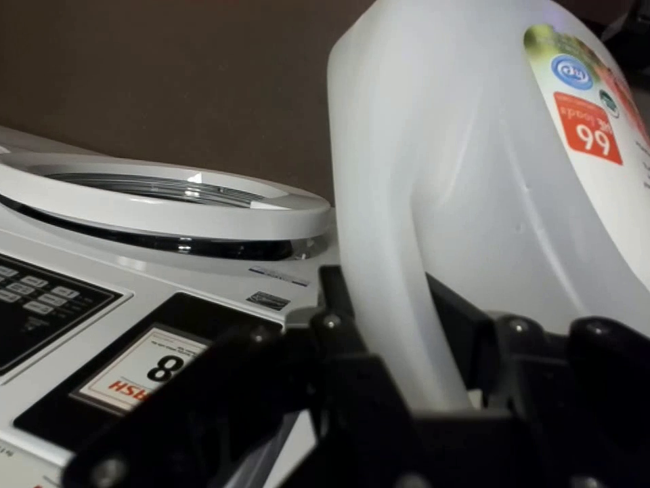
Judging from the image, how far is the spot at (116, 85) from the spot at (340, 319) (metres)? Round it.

1.40

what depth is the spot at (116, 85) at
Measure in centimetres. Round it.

132

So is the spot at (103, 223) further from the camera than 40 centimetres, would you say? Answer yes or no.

Yes.

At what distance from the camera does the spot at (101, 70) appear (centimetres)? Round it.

133

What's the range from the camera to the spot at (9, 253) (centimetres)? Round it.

46

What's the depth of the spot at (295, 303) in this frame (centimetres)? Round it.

51

